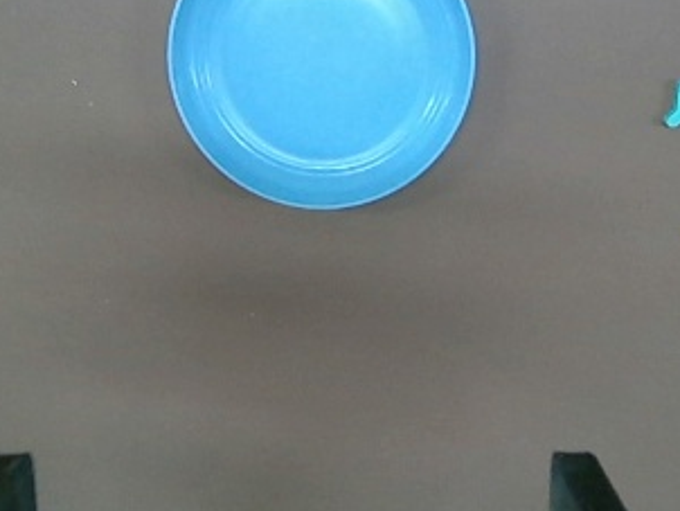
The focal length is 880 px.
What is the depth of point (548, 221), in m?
0.604
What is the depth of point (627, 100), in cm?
58.8
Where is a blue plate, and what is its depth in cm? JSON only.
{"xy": [323, 37], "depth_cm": 57.4}
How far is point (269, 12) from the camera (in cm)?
57.1
